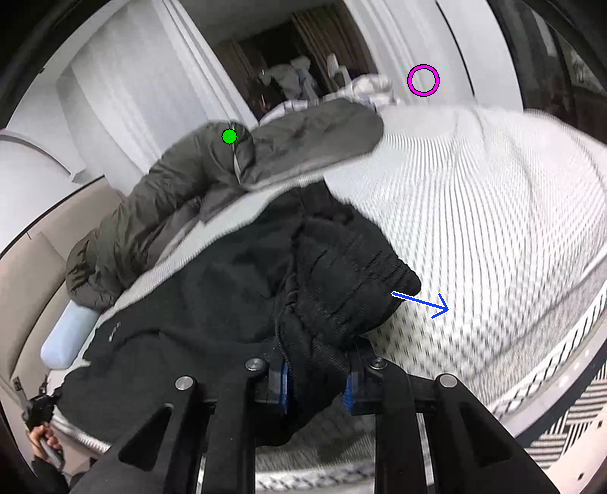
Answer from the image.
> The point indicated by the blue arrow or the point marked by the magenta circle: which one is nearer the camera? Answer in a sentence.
Of the point indicated by the blue arrow and the point marked by the magenta circle, the camera is closer to the point indicated by the blue arrow.
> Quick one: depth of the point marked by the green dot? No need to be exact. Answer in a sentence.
The camera is separated from the point marked by the green dot by 77cm.
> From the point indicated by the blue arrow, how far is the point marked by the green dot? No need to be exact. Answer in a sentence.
The Euclidean distance from the point indicated by the blue arrow to the point marked by the green dot measures 90cm.
